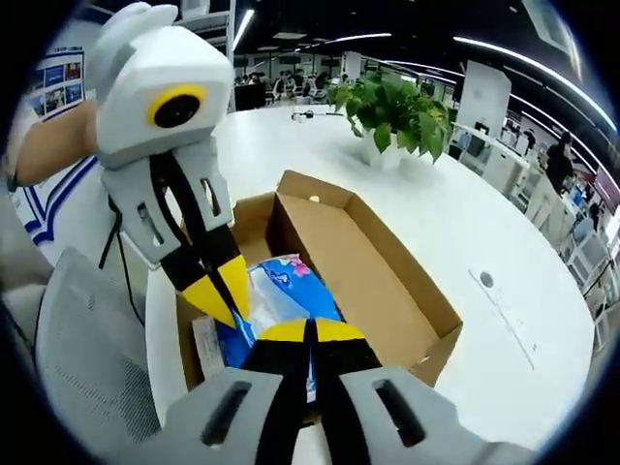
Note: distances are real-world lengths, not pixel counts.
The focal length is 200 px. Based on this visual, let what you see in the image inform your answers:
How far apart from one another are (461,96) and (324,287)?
234.04 inches

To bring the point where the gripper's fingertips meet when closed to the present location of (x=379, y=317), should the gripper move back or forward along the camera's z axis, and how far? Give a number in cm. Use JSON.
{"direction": "forward", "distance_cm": 6.4}

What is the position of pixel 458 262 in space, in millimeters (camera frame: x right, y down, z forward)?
(296, 66, 328)

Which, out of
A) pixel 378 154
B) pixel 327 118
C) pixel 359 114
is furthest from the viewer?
pixel 327 118

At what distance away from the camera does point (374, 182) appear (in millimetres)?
525

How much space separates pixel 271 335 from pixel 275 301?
2.23 inches

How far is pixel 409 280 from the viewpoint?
268mm

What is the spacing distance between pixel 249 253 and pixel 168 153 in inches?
9.58

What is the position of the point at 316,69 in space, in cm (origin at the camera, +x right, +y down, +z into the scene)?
(16.2, -483.9, 480.3)

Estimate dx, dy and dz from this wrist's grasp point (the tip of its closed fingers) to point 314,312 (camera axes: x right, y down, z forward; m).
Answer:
(-0.009, 0.007, 0.015)

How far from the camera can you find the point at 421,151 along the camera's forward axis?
510mm

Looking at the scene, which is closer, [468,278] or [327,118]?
[468,278]

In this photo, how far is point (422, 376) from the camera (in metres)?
0.120

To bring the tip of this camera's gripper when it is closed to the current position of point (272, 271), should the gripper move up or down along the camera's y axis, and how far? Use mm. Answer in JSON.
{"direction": "up", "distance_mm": 20}

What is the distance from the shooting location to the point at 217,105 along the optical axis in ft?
0.258

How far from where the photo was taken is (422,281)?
252mm

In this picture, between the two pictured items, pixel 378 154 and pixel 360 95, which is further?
pixel 378 154

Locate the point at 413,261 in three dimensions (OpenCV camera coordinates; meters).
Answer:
(0.149, 0.047, 0.270)

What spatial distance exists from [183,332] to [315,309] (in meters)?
0.133

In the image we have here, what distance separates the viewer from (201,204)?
0.114 metres

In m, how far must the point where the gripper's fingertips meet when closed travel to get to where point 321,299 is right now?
0.025

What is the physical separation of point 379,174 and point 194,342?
582mm

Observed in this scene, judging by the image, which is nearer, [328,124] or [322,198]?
[322,198]

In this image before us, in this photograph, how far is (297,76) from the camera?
15.714 ft

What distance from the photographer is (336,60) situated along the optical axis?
4.624m

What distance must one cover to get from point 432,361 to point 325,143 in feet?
2.454

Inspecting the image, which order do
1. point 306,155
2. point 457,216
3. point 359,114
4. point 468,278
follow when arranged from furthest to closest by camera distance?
point 306,155, point 359,114, point 457,216, point 468,278
